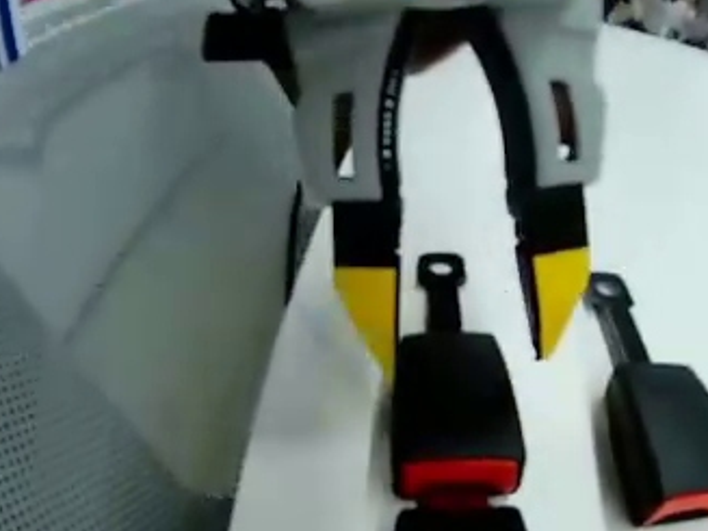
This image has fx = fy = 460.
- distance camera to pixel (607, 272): 257 millimeters
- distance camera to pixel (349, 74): 127 millimeters
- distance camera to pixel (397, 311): 158 millimeters
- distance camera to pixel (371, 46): 123 millimeters
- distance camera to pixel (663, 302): 233 millimeters
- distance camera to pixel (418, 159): 388 millimeters
